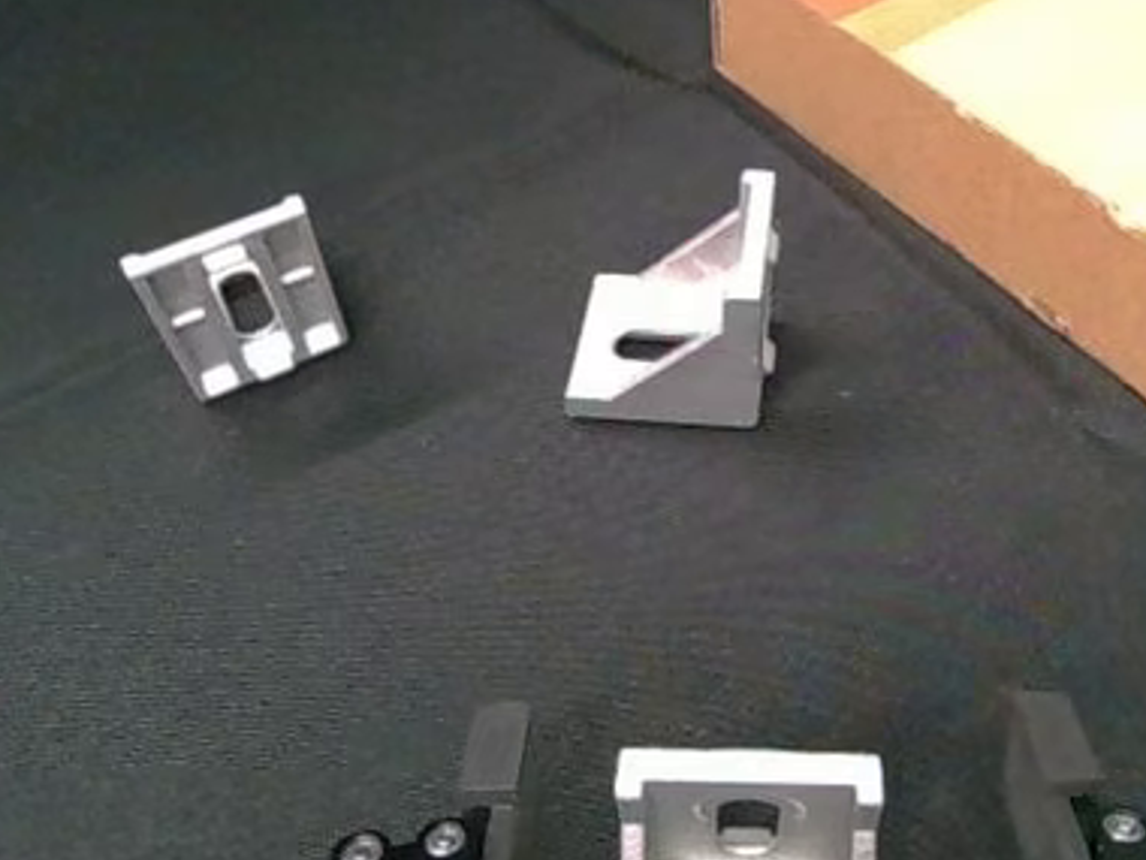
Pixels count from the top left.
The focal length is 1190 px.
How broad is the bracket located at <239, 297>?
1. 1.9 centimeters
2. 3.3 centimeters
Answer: 2
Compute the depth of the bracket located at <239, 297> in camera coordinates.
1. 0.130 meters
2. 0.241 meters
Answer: 2
